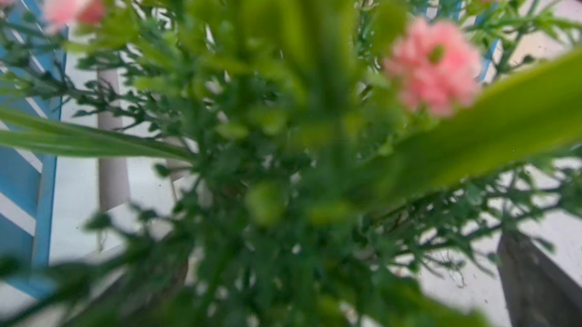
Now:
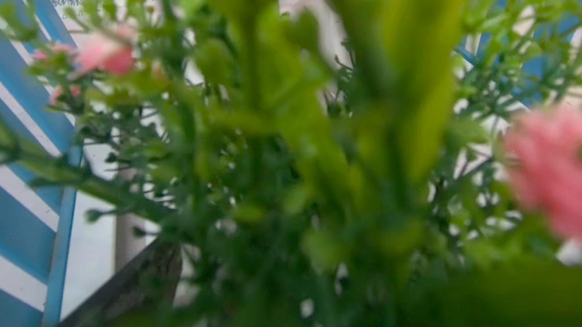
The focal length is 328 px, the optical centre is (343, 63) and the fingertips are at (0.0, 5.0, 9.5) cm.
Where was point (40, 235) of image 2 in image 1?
[27, 171]
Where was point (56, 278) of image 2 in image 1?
[44, 211]
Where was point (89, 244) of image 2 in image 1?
[74, 183]
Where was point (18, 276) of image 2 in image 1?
[8, 204]
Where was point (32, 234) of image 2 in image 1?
[19, 173]
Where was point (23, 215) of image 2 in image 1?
[9, 156]
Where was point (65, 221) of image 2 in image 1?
[49, 166]
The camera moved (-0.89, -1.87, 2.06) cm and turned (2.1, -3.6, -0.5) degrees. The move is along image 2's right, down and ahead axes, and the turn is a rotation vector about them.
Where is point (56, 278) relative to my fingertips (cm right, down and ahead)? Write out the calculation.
Same point in image 1: (44, 211)
Lens distortion: small
With the camera's turn undone = (44, 211) rotated by (-2.1, 3.6, 0.5) degrees = (74, 215)
Disparity in y = 215 − 278 = -63 px
Pixels from centre = 215 − 63 = 152 px
Depth = (focal length × move down − pixels from centre × move ahead) ÷ disparity = (328 × (-1.87) − 152 × 2.06) ÷ (-63) = (-613.36 − 313.12) ÷ (-63) = -926.48 ÷ (-63) = 14.7 cm
Right of the camera ≈ -12.9 cm
Down from the camera ≈ 9.1 cm
From the fingertips = (right, down, depth) − fingertips = (-12.9, 9.1, 14.7) − (0.0, 5.0, 9.5) = (-12.9, 4.1, 5.2) cm
If I closed now, would that point be between the fingertips? no
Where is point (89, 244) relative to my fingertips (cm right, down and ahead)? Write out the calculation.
Same point in image 1: (74, 183)
Lens distortion: small
With the camera's turn undone = (74, 183) rotated by (-2.1, 3.6, 0.5) degrees = (102, 189)
Disparity in y = 189 − 244 = -55 px
Pixels from centre = 189 − 63 = 126 px
Depth = (focal length × move down − pixels from centre × move ahead) ÷ disparity = (328 × (-1.87) − 126 × 2.06) ÷ (-55) = (-613.36 − 259.56) ÷ (-55) = -872.92 ÷ (-55) = 15.9 cm
Right of the camera ≈ -12.3 cm
Down from the camera ≈ 8.2 cm
From the fingertips = (right, down, depth) − fingertips = (-12.3, 8.2, 15.9) − (0.0, 5.0, 9.5) = (-12.3, 3.2, 6.4) cm
If I closed now, would that point be between the fingertips? no
